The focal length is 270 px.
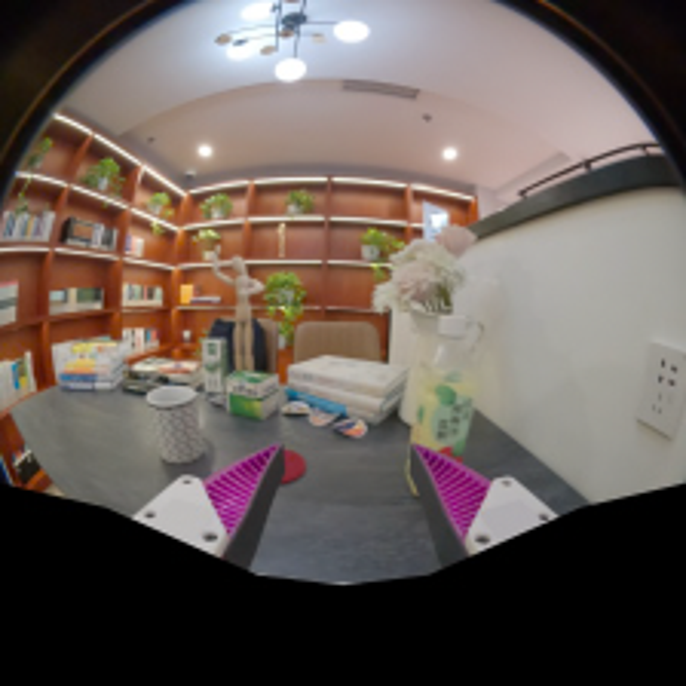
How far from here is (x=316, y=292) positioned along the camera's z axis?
101.73 inches

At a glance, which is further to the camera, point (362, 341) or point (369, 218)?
point (369, 218)

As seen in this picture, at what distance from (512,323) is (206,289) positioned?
2.803 metres

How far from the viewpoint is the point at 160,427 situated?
28.5cm

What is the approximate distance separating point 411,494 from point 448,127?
2.322 m

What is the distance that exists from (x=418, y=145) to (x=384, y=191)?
2.365 feet

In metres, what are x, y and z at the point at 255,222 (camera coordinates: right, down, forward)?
(-0.881, -1.183, 2.362)

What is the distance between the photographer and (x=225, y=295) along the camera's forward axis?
8.375 ft

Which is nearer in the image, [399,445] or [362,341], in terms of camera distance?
[399,445]

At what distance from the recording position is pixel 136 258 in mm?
1692

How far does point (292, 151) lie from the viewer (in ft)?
6.554

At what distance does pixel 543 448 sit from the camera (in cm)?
30.1

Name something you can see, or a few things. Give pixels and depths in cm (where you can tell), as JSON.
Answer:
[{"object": "grey table", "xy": [344, 491], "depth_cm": 29.2}, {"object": "socket", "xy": [663, 384]}, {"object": "pale cup", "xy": [176, 424], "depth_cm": 29.3}, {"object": "small green container", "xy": [252, 393], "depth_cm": 47.6}, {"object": "glass vase", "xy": [424, 341]}, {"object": "tall clear bottle", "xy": [445, 393]}]

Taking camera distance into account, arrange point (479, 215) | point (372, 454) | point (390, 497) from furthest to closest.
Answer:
point (479, 215) → point (372, 454) → point (390, 497)

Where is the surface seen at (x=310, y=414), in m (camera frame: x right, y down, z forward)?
(-0.068, 0.147, 0.518)

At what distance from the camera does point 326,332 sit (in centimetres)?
121.7

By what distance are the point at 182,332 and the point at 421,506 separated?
2983 millimetres

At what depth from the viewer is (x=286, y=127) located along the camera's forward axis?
5.288 feet
